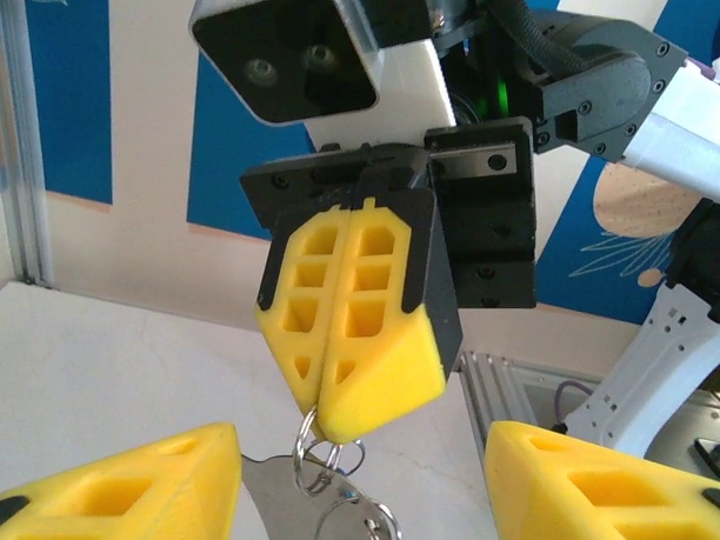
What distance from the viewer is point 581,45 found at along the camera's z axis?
20.7cm

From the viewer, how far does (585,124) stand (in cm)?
20.9

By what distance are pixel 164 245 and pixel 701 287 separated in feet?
2.238

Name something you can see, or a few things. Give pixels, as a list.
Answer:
- flat grey tag [273,500]

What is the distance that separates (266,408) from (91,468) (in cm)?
55.3

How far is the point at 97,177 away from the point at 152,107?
0.141 metres

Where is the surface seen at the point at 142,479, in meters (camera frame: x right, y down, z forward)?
(-0.034, 0.032, 0.070)

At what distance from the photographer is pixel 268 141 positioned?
639 millimetres

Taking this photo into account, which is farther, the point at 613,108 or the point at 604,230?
the point at 604,230

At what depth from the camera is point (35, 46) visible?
580mm

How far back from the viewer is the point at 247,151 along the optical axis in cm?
64.6

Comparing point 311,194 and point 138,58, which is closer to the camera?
point 311,194

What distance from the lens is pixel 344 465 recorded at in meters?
0.553

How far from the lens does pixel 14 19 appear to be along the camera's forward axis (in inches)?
21.84

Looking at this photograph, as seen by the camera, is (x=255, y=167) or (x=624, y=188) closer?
(x=255, y=167)

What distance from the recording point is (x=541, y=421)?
71.1 cm

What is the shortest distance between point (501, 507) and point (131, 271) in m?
0.770

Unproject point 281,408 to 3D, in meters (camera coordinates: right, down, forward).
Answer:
(-0.103, 0.182, 0.604)
